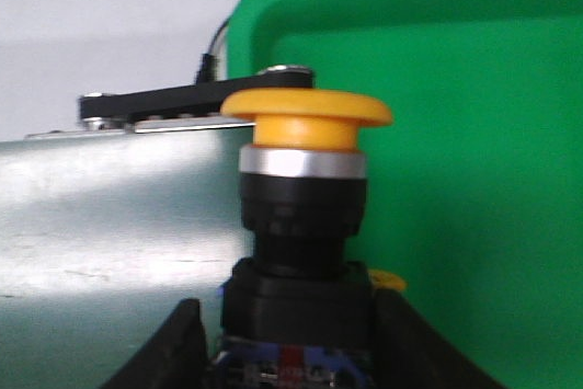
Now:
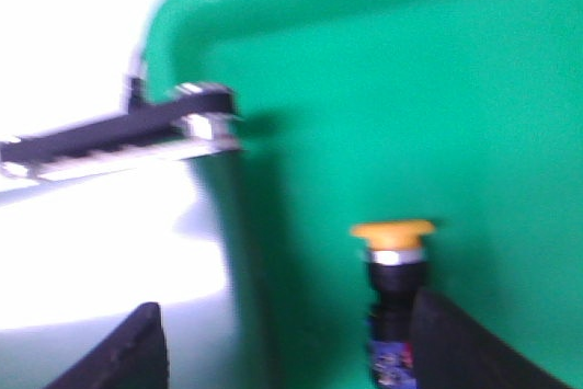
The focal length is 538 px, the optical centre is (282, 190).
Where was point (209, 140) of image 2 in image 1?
hidden
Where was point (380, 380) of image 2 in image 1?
hidden
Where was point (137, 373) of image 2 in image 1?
on the gripper
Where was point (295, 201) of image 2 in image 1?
hidden
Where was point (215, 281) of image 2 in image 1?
hidden
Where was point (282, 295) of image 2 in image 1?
hidden
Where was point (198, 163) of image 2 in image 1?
hidden
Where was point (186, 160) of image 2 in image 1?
hidden
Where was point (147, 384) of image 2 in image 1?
on the gripper
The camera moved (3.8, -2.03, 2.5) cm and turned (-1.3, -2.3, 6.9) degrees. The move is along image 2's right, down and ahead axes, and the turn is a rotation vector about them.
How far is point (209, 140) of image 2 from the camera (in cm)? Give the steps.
Same point in image 1: hidden, so can't triangulate
Depth ≈ 21.4 cm
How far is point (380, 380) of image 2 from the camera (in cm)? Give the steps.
Same point in image 1: hidden, so can't triangulate
Depth ≈ 24.3 cm
